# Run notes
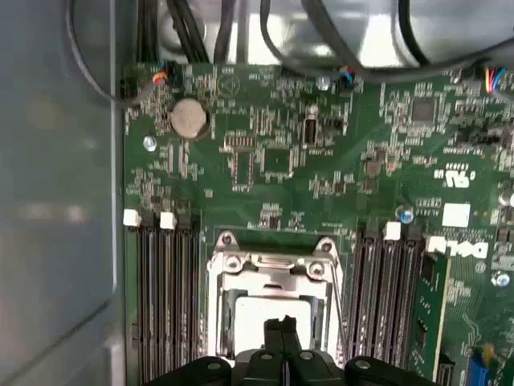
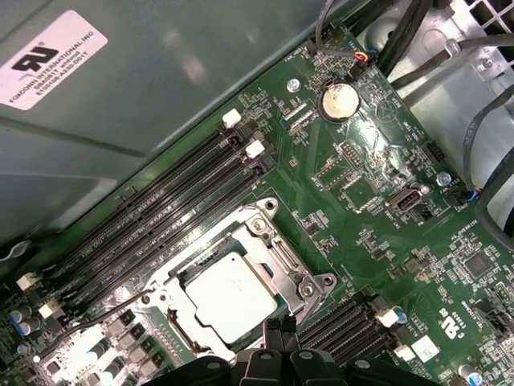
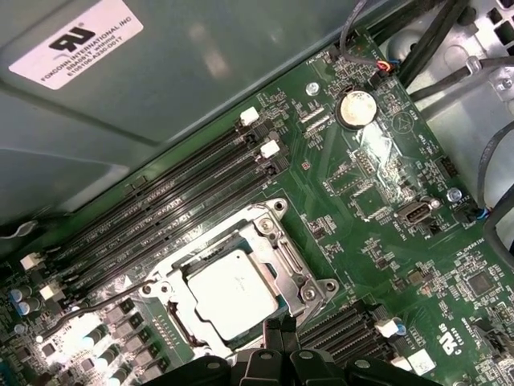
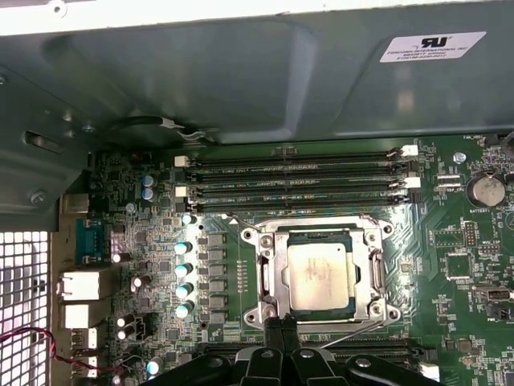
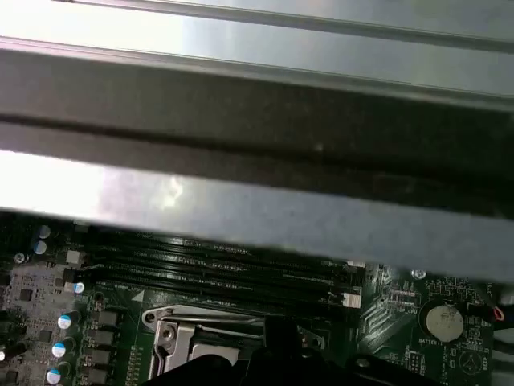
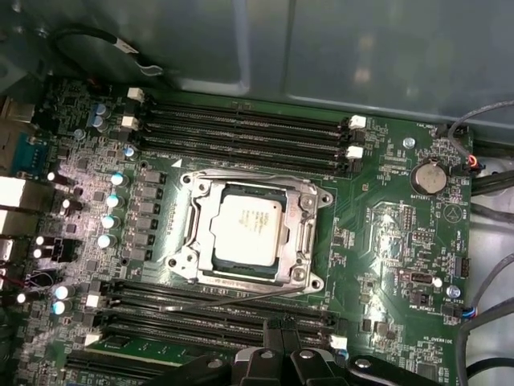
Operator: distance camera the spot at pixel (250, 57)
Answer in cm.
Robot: I'd estimate 18 cm.
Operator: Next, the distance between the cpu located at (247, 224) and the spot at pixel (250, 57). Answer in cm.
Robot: About 10 cm, straight-line.
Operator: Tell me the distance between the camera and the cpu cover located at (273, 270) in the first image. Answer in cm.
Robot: That's 17 cm.
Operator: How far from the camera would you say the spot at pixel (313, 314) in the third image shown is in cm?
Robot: Somewhere near 18 cm.
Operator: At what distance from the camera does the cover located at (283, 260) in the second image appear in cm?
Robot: Its depth is about 18 cm.
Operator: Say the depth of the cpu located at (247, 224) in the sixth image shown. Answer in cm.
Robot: Its depth is about 20 cm.
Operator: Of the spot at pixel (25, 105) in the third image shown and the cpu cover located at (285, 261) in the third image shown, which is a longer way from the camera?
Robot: The farther one is the cpu cover located at (285, 261) in the third image shown.
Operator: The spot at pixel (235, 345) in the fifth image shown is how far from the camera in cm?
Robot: 17 cm or so.
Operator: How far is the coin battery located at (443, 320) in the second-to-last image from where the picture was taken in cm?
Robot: I'd say 17 cm.
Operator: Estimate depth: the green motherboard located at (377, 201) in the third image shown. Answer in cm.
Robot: Roughly 18 cm from the viewpoint.
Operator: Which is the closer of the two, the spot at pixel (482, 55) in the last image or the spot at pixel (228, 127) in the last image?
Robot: The spot at pixel (482, 55) in the last image sits closer.
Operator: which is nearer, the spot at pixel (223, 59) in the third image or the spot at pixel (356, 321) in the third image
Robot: That's the spot at pixel (223, 59) in the third image.
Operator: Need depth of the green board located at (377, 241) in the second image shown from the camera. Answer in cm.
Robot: Close to 18 cm.
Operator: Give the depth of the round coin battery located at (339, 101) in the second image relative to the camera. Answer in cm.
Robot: That's 18 cm.
